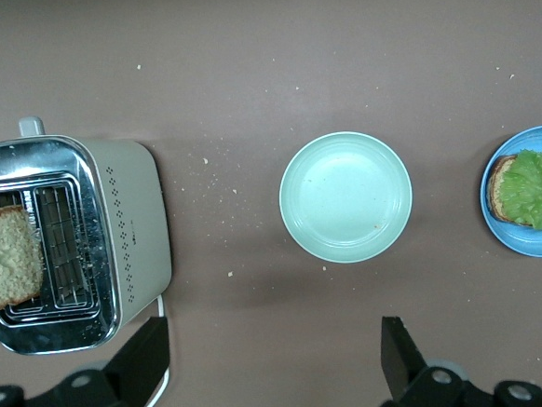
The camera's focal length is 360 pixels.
Input: In which direction, left or right, would the toaster travel across the frame if it were brought toward the middle?
Output: right
Input: Someone facing the camera is told to glance toward the toaster. With 12 o'clock straight ahead, should they glance nearer 9 o'clock or 3 o'clock?
Output: 3 o'clock
